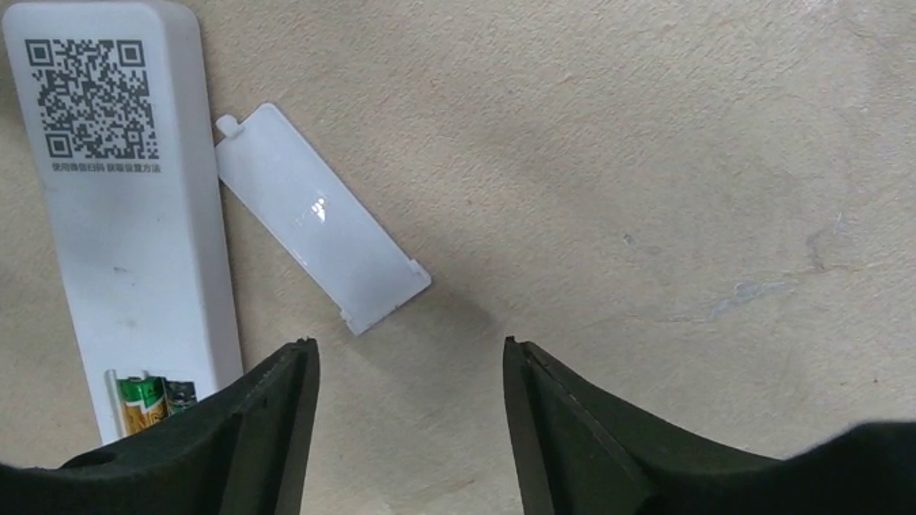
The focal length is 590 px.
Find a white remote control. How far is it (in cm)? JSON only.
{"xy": [105, 56], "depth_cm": 12.2}
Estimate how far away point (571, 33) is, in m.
0.135
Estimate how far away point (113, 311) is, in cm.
14.4
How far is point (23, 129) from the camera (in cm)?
15.0
